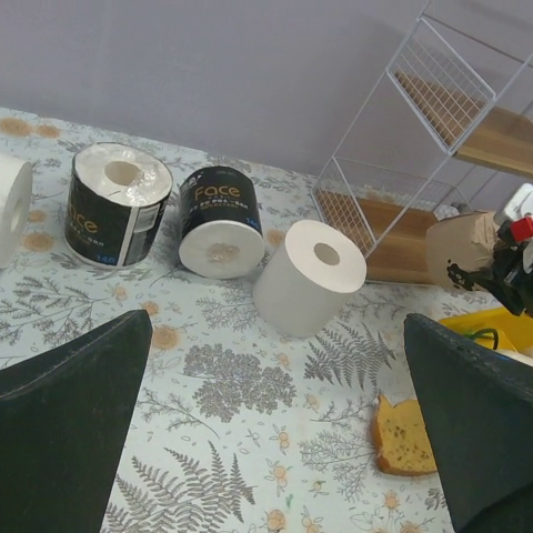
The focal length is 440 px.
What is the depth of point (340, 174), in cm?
83.4
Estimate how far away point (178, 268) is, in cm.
54.0
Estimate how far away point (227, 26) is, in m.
0.595
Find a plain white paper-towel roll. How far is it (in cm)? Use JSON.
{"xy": [317, 269], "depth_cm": 49.3}
